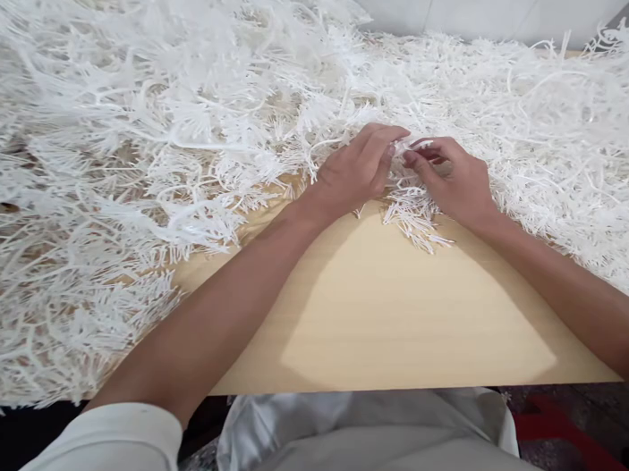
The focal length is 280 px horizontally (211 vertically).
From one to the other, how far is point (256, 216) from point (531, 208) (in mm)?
310

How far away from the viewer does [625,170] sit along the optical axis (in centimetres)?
26.0

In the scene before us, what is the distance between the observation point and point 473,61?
1.083 ft

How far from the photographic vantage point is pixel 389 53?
356 millimetres

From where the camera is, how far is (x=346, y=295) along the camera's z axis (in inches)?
12.31

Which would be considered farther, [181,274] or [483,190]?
[181,274]

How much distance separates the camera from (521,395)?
3.110ft

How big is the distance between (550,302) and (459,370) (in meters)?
0.128

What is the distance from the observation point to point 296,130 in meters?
0.272

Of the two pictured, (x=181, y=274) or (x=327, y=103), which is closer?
(x=327, y=103)

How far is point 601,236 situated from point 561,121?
7.03 inches

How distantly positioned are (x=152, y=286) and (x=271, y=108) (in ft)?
0.870

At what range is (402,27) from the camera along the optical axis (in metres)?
0.363

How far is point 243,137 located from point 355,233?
169mm

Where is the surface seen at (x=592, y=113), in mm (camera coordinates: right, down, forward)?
(293, -170, 225)

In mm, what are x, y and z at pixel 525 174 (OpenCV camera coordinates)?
(242, -91, 274)

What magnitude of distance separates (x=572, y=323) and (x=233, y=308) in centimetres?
31.7

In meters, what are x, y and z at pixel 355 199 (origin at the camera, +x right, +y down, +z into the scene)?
(0.040, -0.047, 0.271)

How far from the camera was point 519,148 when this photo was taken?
297 millimetres

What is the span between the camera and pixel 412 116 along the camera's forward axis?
28.4 centimetres
